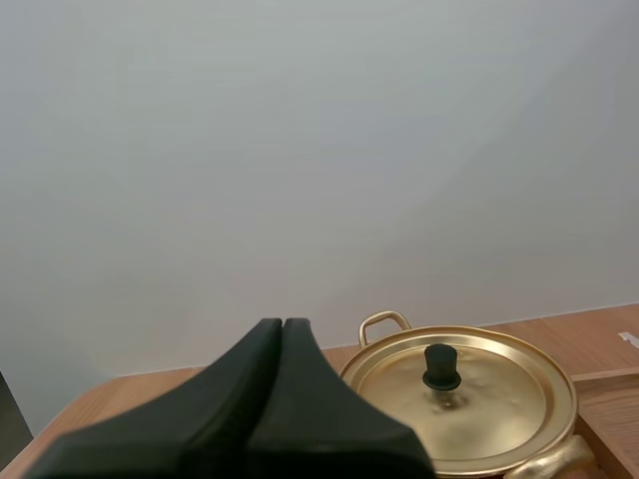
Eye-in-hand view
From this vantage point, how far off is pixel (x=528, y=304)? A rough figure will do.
Roughly 0.49 m from the viewpoint.
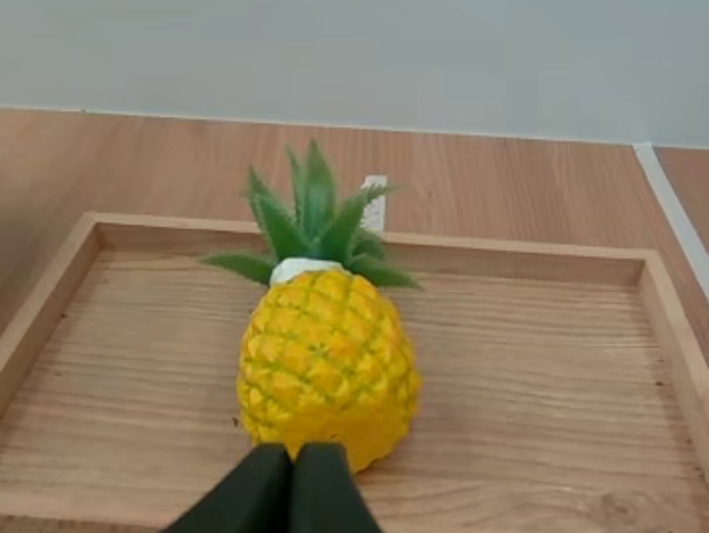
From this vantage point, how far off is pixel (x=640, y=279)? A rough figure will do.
Roughly 0.34 m from the viewpoint.
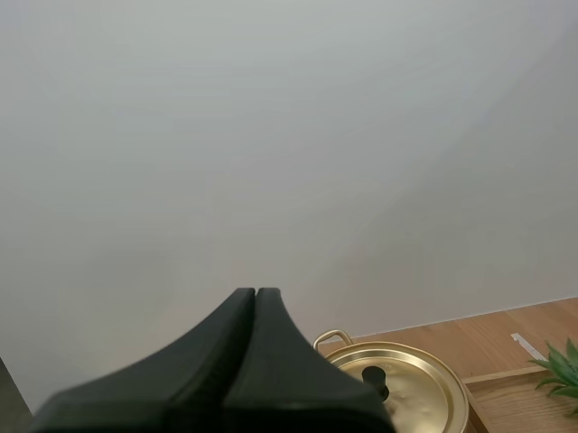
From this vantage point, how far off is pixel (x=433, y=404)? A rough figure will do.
Roughly 0.33 m from the viewpoint.
